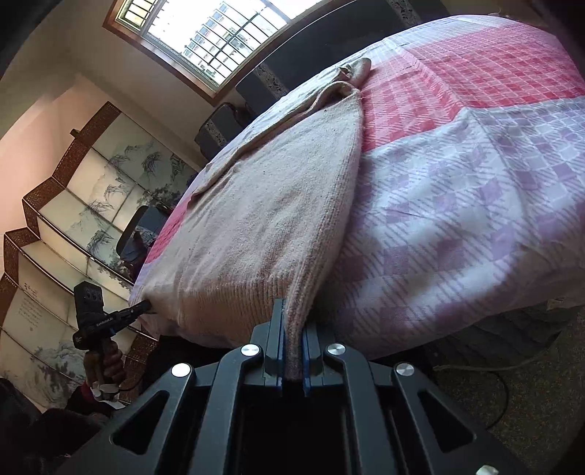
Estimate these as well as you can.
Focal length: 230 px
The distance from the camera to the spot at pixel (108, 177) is 161.3 cm.
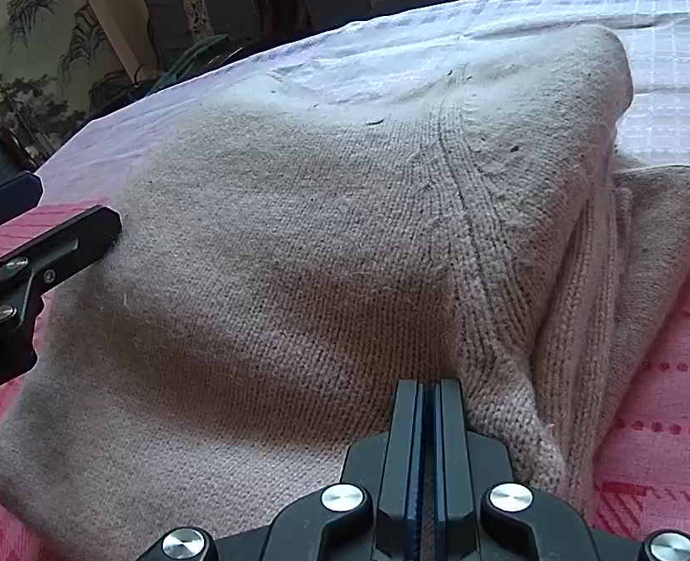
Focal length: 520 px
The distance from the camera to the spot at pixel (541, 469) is 9.1 cm.
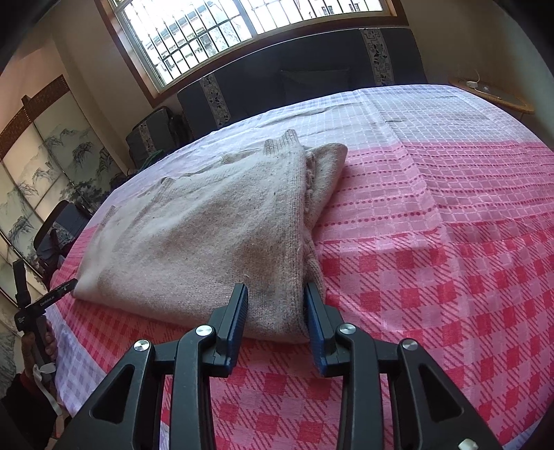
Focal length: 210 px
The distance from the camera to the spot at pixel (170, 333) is 14.7 cm.
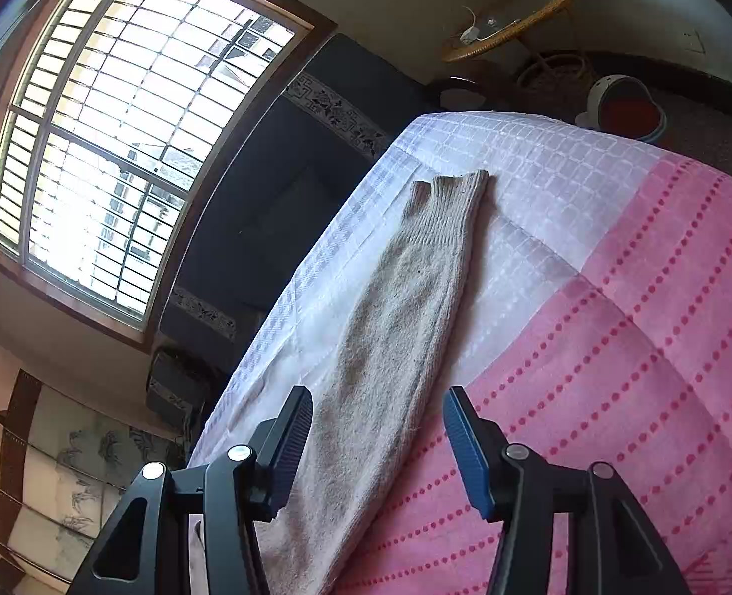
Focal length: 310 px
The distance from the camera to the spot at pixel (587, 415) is 9.4 cm.
